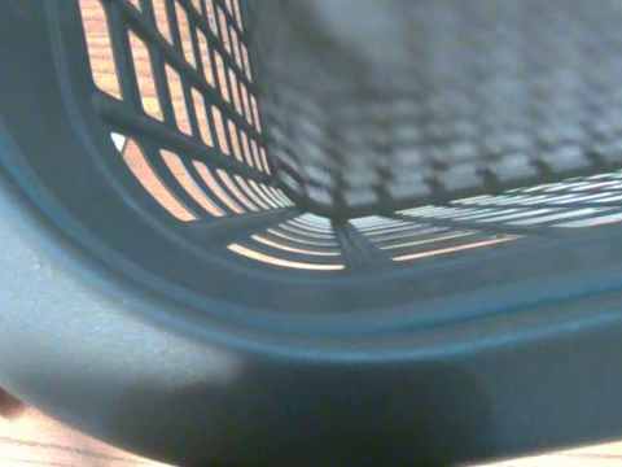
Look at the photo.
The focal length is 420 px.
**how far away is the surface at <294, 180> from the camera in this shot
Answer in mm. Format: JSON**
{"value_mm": 304}

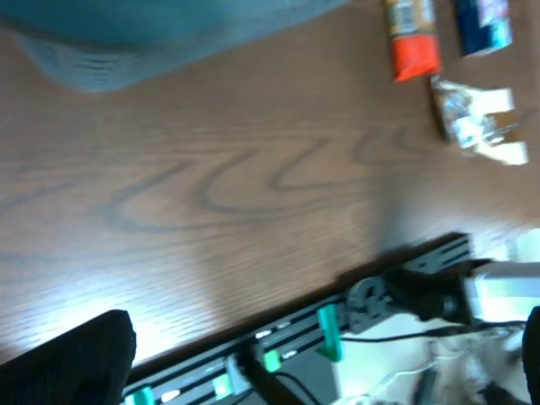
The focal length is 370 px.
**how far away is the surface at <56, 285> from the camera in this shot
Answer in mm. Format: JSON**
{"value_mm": 363}

